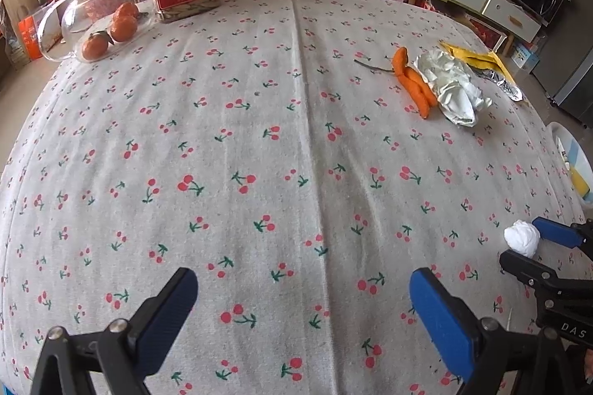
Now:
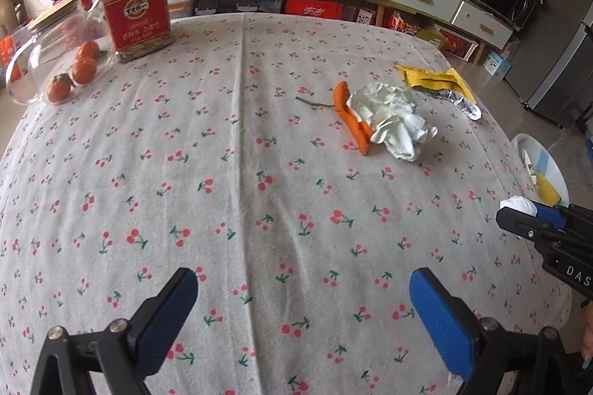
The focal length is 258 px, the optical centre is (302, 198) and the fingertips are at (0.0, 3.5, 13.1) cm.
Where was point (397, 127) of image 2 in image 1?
[458, 92]
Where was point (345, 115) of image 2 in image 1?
[405, 79]
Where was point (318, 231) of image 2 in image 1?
[389, 185]
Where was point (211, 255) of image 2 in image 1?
[280, 203]
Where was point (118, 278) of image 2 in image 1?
[166, 228]
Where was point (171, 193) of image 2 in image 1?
[232, 138]
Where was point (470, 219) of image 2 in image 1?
[519, 191]
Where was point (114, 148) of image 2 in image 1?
[162, 97]
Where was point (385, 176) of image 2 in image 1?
[445, 140]
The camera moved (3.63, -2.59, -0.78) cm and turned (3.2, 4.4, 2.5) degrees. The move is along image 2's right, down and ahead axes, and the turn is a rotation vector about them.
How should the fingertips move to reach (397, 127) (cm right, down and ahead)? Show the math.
Match in image 1: (458, 92)
Lens distortion: too large to triangulate
Depth ≈ 20.0 cm
Right of the camera ≈ 8.0 cm
Down from the camera ≈ -6.0 cm
From the fingertips = (right, down, depth) - fingertips = (8.0, -6.0, 20.0) - (0.0, 3.5, 13.1) = (8.0, -9.5, 6.9) cm
Would the fingertips close on that exact spot? no
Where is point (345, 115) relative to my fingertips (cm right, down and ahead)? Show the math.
Match in image 1: (405, 79)
Lens distortion: too large to triangulate
Depth ≈ 23.7 cm
Right of the camera ≈ 4.2 cm
Down from the camera ≈ -8.1 cm
From the fingertips = (right, down, depth) - fingertips = (4.2, -8.1, 23.7) - (0.0, 3.5, 13.1) = (4.2, -11.6, 10.6) cm
Would the fingertips close on that exact spot? no
